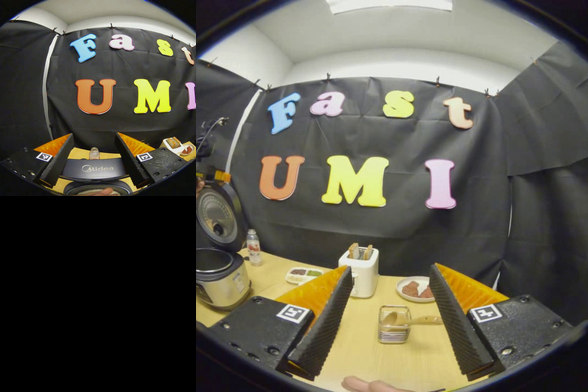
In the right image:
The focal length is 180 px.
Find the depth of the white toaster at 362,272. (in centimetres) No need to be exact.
~52 cm
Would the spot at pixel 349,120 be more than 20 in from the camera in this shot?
yes
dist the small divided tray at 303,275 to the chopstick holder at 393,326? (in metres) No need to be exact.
~0.50 m
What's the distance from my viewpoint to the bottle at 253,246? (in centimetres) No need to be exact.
~58 cm
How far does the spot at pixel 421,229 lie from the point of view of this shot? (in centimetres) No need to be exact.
~92 cm
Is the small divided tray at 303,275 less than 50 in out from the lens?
yes
